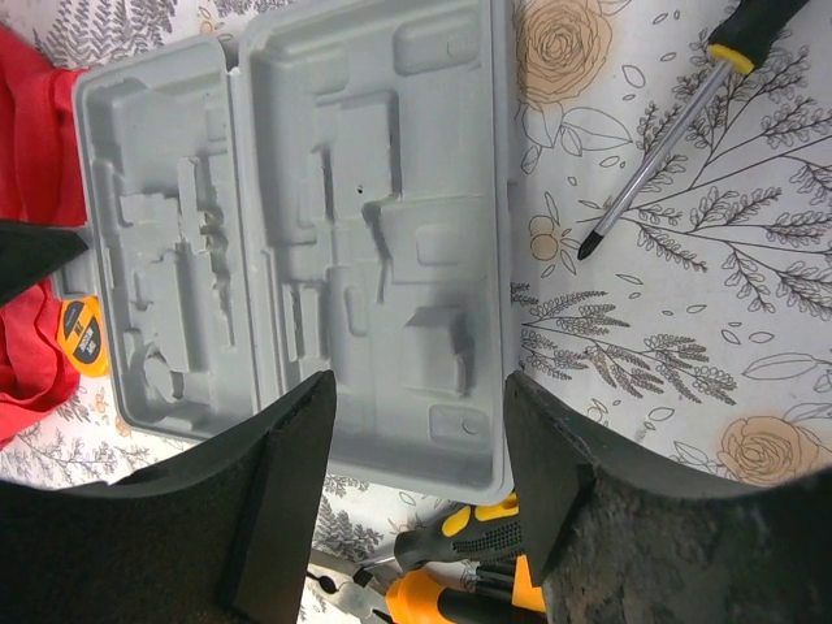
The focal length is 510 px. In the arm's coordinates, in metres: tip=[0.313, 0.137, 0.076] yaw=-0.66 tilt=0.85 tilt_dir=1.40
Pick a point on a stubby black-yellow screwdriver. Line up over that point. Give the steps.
Stubby black-yellow screwdriver: pixel (741, 42)
Where the gripper would land: (498, 341)
Gap right in the picture ≈ 0.076 m
Gap up in the picture ≈ 0.097 m
Picture right, in the arm's axes = (cos(yaw), sin(yaw)) = (cos(-0.66), sin(-0.66)) = (0.790, -0.613)
Picture up, in the arm's axes = (-sin(yaw), cos(yaw)) = (0.613, 0.790)
Move = gap right × picture right + gap up × picture up = 0.076 × (0.790, -0.613) + 0.097 × (0.613, 0.790) = (0.120, 0.030) m
Goal = tip + move = (0.313, 0.137) + (0.120, 0.030) = (0.433, 0.167) m
Length of the move = √(0.120² + 0.030²) = 0.124 m
Lined up to begin with (within 0.02 m)? 0.124 ≥ 0.02, so no
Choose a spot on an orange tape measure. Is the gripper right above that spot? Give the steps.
Orange tape measure: pixel (79, 328)
Where the gripper would land: (498, 341)
Gap right in the picture ≈ -0.267 m
Gap up in the picture ≈ -0.013 m, after correcting for the viewing angle (in raw pixels, the point is above the landing spot)
Picture right, in the arm's axes = (cos(yaw), sin(yaw)) = (cos(-0.66), sin(-0.66)) = (0.790, -0.613)
Picture up, in the arm's axes = (-sin(yaw), cos(yaw)) = (0.613, 0.790)
Move = gap right × picture right + gap up × picture up = -0.267 × (0.790, -0.613) + (-0.013) × (0.613, 0.790) = (-0.219, 0.153) m
Goal = tip + move = (0.313, 0.137) + (-0.219, 0.153) = (0.094, 0.290) m
Length of the move = √((-0.219)² + 0.153²) = 0.267 m
Lined up (within 0.02 m)? 0.267 ≥ 0.02, so no
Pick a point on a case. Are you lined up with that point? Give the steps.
Case: pixel (299, 207)
Where the gripper would land: (498, 341)
Gap right in the picture ≈ -0.101 m
Gap up in the picture ≈ 0.057 m
Picture right, in the arm's axes = (cos(yaw), sin(yaw)) = (cos(-0.66), sin(-0.66)) = (0.790, -0.613)
Picture up, in the arm's axes = (-sin(yaw), cos(yaw)) = (0.613, 0.790)
Move = gap right × picture right + gap up × picture up = -0.101 × (0.790, -0.613) + 0.057 × (0.613, 0.790) = (-0.045, 0.107) m
Goal = tip + move = (0.313, 0.137) + (-0.045, 0.107) = (0.268, 0.244) m
Length of the move = √((-0.045)² + 0.107²) = 0.116 m
Lined up (within 0.02 m)? 0.116 ≥ 0.02, so no
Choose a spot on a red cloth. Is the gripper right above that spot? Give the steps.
Red cloth: pixel (42, 191)
Where the gripper would land: (498, 341)
Gap right in the picture ≈ -0.289 m
Gap up in the picture ≈ 0.072 m
Picture right, in the arm's axes = (cos(yaw), sin(yaw)) = (cos(-0.66), sin(-0.66)) = (0.790, -0.613)
Picture up, in the arm's axes = (-sin(yaw), cos(yaw)) = (0.613, 0.790)
Move = gap right × picture right + gap up × picture up = -0.289 × (0.790, -0.613) + 0.072 × (0.613, 0.790) = (-0.184, 0.234) m
Goal = tip + move = (0.313, 0.137) + (-0.184, 0.234) = (0.129, 0.371) m
Length of the move = √((-0.184)² + 0.234²) = 0.298 m
Lined up (within 0.02 m)? 0.298 ≥ 0.02, so no
